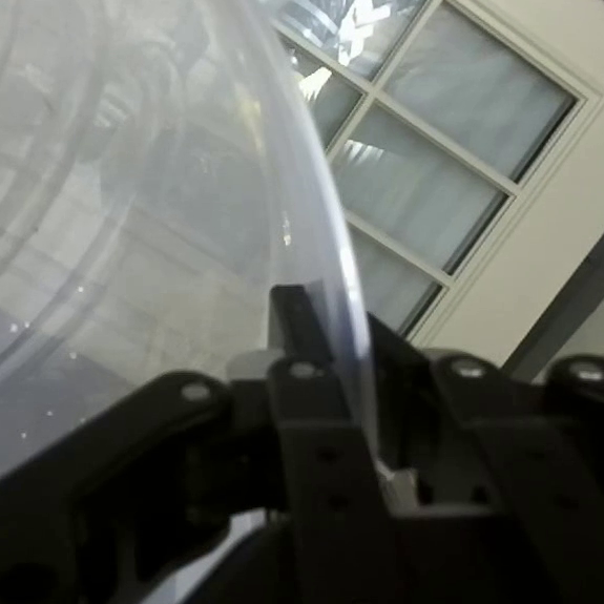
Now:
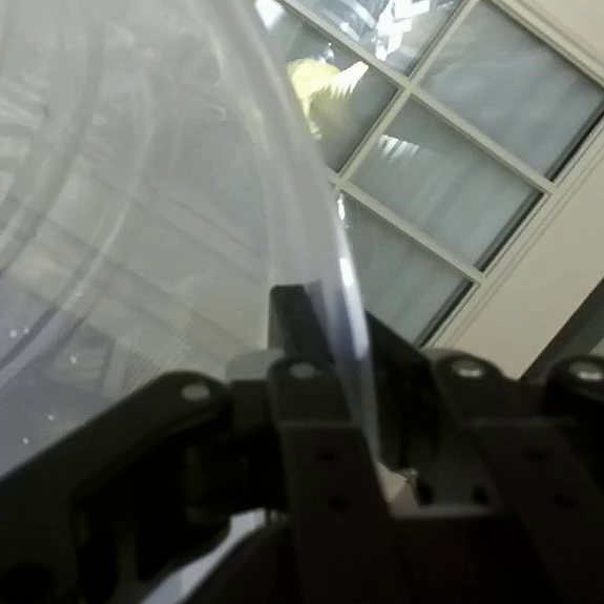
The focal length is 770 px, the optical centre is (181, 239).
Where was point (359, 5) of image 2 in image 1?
[321, 12]
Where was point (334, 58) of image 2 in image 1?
[298, 64]
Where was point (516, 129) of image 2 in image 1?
[479, 133]
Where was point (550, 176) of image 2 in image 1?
[515, 179]
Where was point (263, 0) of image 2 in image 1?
hidden
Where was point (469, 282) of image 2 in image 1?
[438, 285]
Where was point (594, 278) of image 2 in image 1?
[560, 279]
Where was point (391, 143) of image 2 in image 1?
[356, 148]
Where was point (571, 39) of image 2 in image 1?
[531, 41]
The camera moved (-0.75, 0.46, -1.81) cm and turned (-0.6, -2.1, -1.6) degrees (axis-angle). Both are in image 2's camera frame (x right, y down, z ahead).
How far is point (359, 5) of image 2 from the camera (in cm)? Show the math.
Same point in image 1: (321, 12)
Lens distortion: small
With the camera's turn undone = (321, 12) rotated by (0.6, 2.1, 1.6) degrees = (357, 6)
Disparity in x = 357 - 359 = -2 px, too small to triangulate
Depth by eye: about 120.9 cm
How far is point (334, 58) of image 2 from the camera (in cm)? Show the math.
Same point in image 1: (298, 64)
Lens distortion: small
With the camera's turn undone = (298, 64) rotated by (0.6, 2.1, 1.6) degrees = (332, 58)
Disparity in x = 332 - 334 = -2 px, too small to triangulate
Depth by eye: about 123.0 cm
